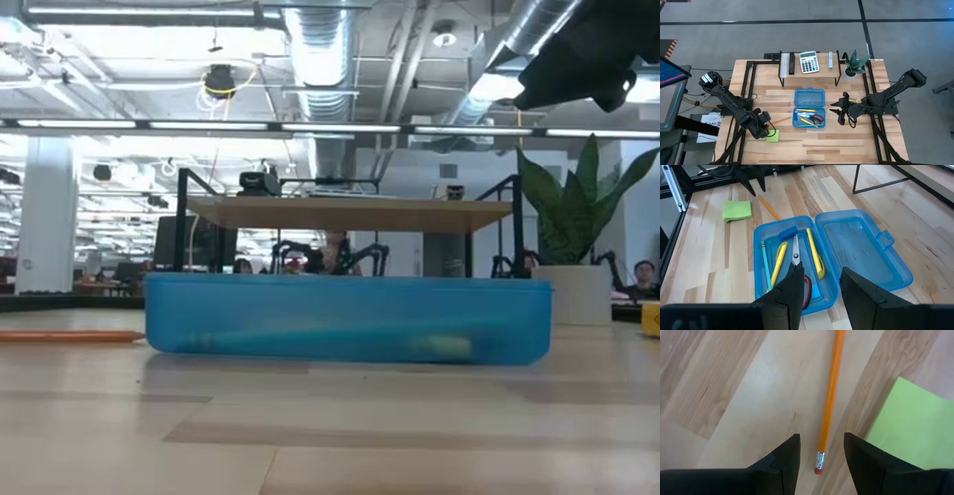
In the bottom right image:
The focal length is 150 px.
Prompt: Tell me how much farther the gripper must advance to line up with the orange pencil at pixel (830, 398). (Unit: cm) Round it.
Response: ~3 cm

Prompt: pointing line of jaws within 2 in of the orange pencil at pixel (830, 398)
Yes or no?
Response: yes

